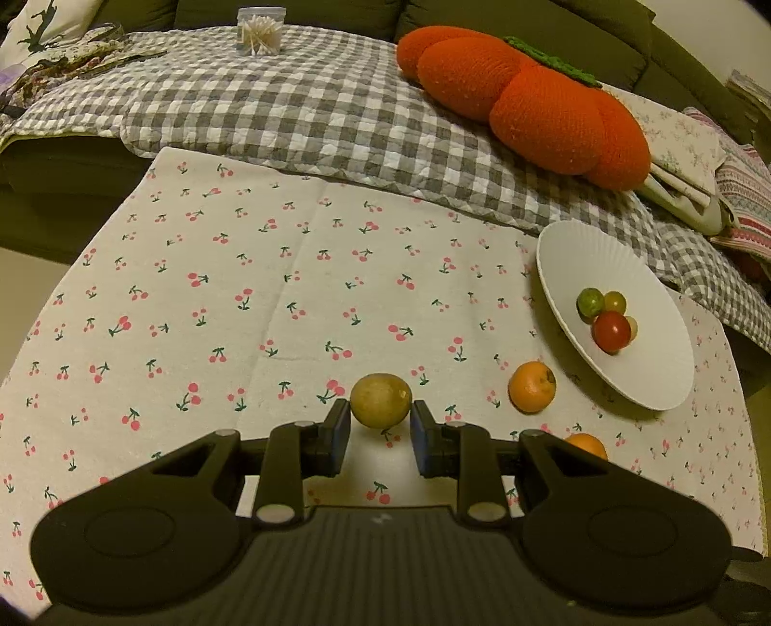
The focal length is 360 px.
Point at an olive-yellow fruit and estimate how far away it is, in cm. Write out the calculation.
Position in the image: (381, 398)
Edge pixels: (350, 394), (409, 407)
Size in the image = √((409 - 350)² + (407 - 394)²) = 60 px
True size ≈ 2.6 cm
Distance = focal length × true size / size in the image = 360 × 2.6 / 60 = 15.6 cm
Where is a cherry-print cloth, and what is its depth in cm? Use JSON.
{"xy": [236, 296], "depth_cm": 23.5}
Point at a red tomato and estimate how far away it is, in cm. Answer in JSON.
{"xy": [611, 331], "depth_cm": 26.6}
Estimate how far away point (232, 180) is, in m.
0.30
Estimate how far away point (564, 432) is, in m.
0.23
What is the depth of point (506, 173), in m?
0.34
